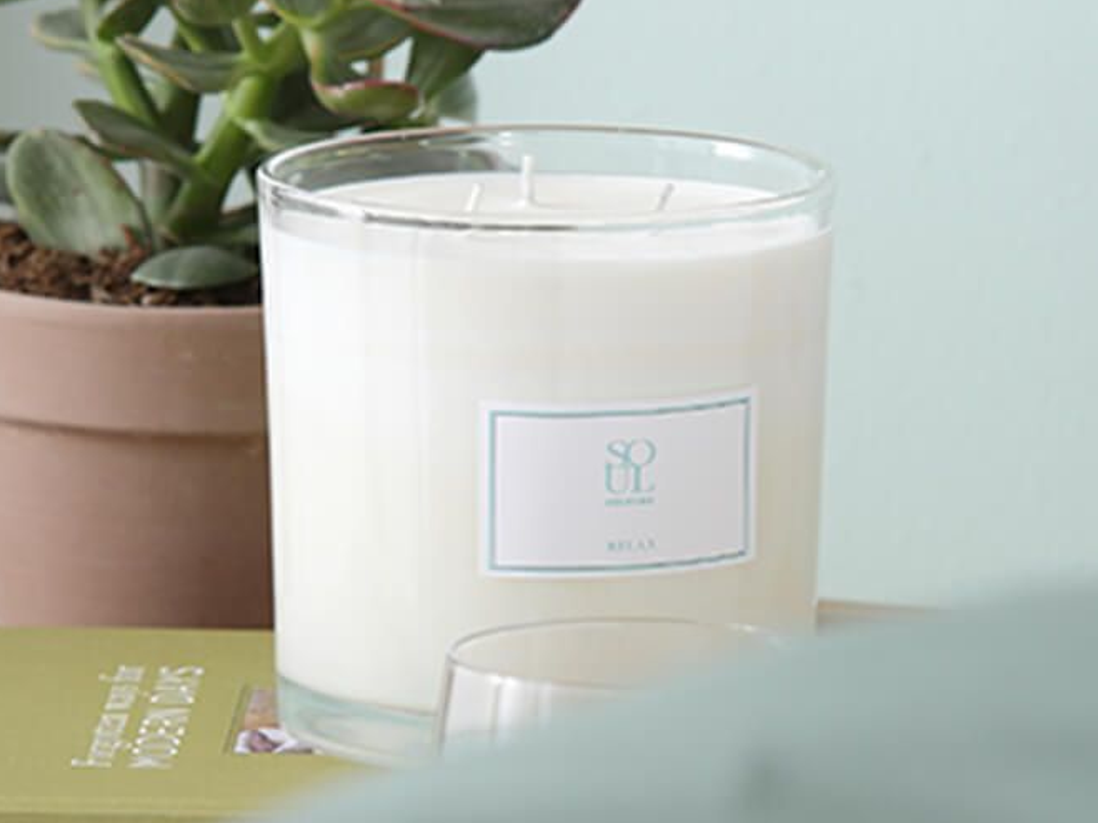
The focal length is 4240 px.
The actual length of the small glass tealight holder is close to 64 mm.
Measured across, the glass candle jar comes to 135 mm.
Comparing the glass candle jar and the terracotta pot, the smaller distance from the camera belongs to the glass candle jar.
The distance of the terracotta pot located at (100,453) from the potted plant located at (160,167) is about 75 mm.
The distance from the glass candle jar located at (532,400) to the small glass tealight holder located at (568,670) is 69 mm.
